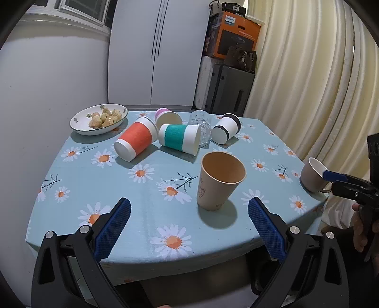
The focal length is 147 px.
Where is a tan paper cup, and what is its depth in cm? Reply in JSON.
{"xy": [219, 181], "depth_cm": 18.9}
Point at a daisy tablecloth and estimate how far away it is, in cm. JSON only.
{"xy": [142, 201], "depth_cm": 24.0}
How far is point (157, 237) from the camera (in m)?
0.19
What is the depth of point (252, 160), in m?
0.39
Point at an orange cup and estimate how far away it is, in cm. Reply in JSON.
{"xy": [136, 142], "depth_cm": 29.1}
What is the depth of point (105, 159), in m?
0.30
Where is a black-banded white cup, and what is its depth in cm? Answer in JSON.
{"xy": [226, 129], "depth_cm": 39.5}
